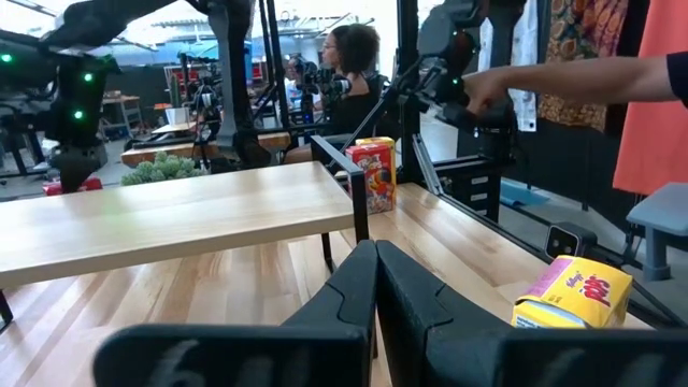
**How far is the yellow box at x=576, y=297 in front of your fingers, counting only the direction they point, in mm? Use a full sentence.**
For the fingertips to be even with the yellow box at x=576, y=297, the arm must advance 62 millimeters.

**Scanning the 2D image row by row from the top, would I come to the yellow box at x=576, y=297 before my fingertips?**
No.

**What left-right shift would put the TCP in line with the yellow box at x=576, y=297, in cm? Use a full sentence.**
In the left-right direction, the yellow box at x=576, y=297 is displaced from the claw by 11.6 centimeters right.

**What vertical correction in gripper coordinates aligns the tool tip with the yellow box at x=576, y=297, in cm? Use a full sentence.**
The TCP, moving up or down in gripper coordinates to center on the yellow box at x=576, y=297, needs to go 6.1 centimeters down.

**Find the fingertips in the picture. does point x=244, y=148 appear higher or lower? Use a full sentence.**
Point x=244, y=148 is higher in the picture.

